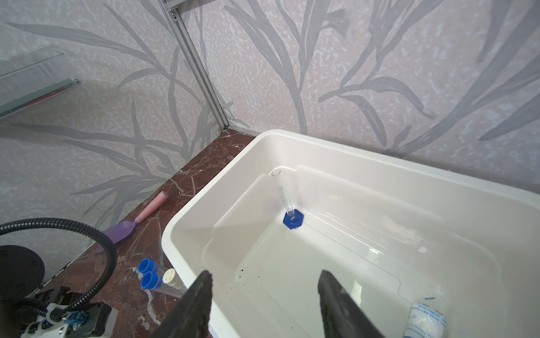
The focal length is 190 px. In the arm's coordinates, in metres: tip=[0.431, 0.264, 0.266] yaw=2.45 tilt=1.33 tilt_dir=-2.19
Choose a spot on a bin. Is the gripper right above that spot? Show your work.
Bin: pixel (380, 163)
Going straight down, the gripper lands: below the picture
Error right in the picture ≈ 0.122 m
Error up in the picture ≈ 0.132 m
Picture right, in the arm's axes = (cos(yaw), sin(yaw)) = (cos(2.45), sin(2.45)) = (-0.770, 0.638)
Picture up, in the arm's axes = (-sin(yaw), cos(yaw)) = (-0.638, -0.770)
Move = error right * picture right + error up * picture up = 0.122 * (-0.770, 0.638) + 0.132 * (-0.638, -0.770) = (-0.178, -0.024) m
Target = tip + move = (0.431, 0.264) + (-0.178, -0.024) = (0.253, 0.240) m
Distance to move = sqrt((-0.178)^2 + (-0.024)^2) = 0.180 m
Lined up (within 0.02 m)? 0.180 >= 0.02, so no
